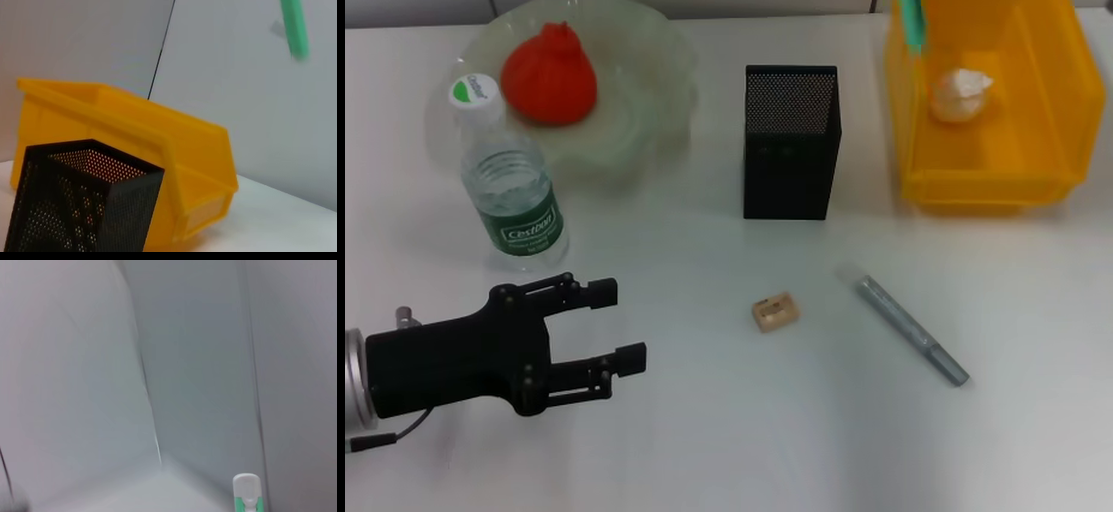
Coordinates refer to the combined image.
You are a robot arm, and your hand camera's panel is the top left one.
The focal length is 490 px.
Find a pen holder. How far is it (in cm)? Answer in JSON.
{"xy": [78, 230], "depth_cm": 32.3}
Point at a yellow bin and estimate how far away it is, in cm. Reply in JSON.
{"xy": [189, 150], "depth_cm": 57.2}
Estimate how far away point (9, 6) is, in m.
0.534
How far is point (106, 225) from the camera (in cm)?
32.2
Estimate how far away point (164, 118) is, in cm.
58.3
